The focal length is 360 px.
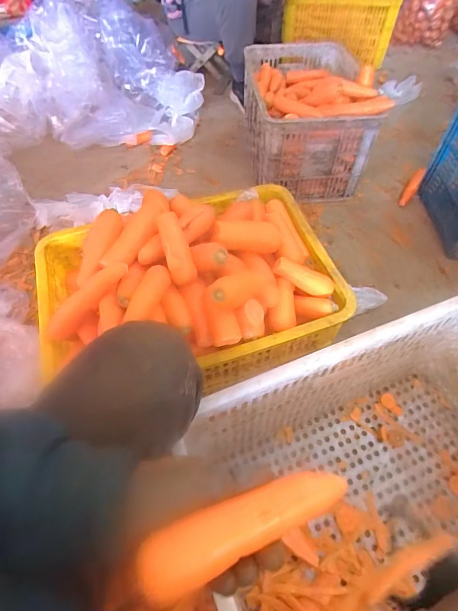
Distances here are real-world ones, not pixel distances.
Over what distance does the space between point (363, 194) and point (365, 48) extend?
1176 mm

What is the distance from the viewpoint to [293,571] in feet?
2.114

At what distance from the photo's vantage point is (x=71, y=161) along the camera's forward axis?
1450 mm

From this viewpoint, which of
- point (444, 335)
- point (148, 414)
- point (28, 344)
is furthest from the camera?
point (28, 344)

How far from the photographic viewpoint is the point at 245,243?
0.653 m

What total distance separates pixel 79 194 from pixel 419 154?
1.463m

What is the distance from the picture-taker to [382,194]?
1.360 metres

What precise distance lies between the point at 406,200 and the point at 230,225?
94.5 cm

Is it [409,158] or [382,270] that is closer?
[382,270]

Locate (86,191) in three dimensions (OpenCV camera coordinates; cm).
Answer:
(-51.0, -41.1, 128.0)

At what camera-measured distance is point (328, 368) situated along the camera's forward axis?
0.573 meters

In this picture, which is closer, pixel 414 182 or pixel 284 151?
pixel 284 151

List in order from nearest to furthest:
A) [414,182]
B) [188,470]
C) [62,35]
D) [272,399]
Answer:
[188,470] < [272,399] < [414,182] < [62,35]

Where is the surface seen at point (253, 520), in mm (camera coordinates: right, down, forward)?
(18, 153, 254)

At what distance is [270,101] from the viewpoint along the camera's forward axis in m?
1.227

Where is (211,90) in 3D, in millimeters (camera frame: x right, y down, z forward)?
(-86, -1064, 1764)

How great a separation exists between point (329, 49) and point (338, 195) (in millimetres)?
591

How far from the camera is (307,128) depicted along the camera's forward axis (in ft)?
3.505

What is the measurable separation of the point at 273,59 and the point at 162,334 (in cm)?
140.7

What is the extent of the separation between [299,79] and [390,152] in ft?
1.601

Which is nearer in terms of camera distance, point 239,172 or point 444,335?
point 444,335

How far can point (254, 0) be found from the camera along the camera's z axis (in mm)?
1332

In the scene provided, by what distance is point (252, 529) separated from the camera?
0.253 metres
